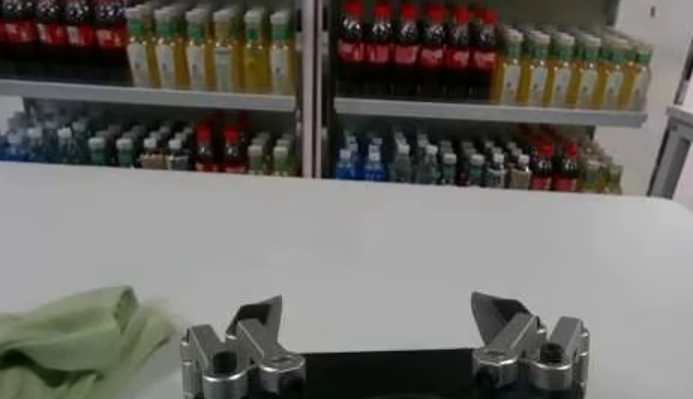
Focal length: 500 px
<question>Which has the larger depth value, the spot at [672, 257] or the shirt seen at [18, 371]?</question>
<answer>The spot at [672, 257].</answer>
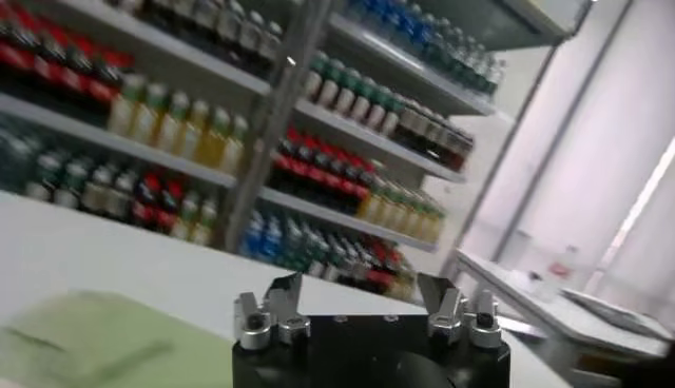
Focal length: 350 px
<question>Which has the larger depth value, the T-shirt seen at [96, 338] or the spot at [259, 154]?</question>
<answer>The spot at [259, 154].</answer>
